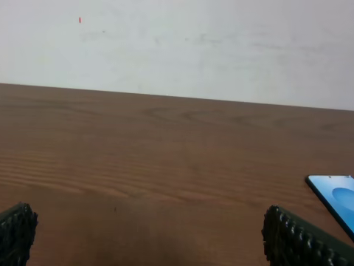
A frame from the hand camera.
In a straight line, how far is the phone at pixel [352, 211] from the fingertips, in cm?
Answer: Close to 34.7 centimetres.
